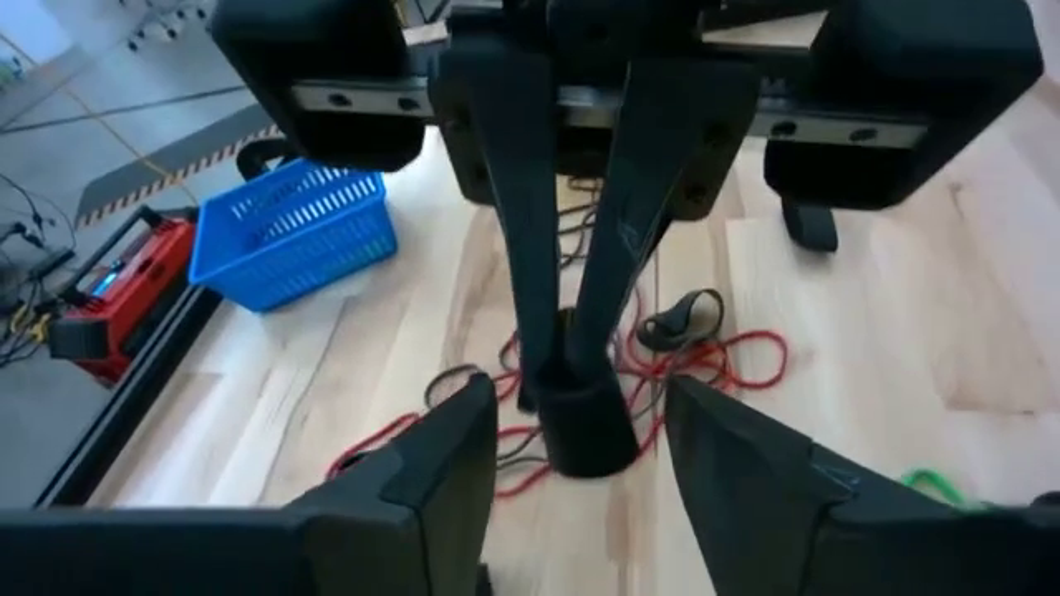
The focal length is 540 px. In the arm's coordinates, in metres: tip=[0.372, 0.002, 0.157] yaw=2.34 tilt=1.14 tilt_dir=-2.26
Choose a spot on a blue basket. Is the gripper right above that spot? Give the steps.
Blue basket: at (262, 230)
Where the gripper would land: (584, 396)
Gap right in the picture: about -0.292 m
Gap up in the picture: about 0.314 m
Picture right, in the arm's axes = (cos(yaw), sin(yaw)) = (cos(2.34), sin(2.34)) = (-0.696, 0.718)
Picture up, in the arm's axes = (-sin(yaw), cos(yaw)) = (-0.718, -0.696)
Move = gap right * picture right + gap up * picture up = -0.292 * (-0.696, 0.718) + 0.314 * (-0.718, -0.696) = (-0.022, -0.428) m
Target = tip + move = (0.372, 0.002) + (-0.022, -0.428) = (0.350, -0.426) m
Distance to move = sqrt((-0.022)^2 + (-0.428)^2) = 0.429 m
Lined up (within 0.02 m)? 0.429 >= 0.02, so no
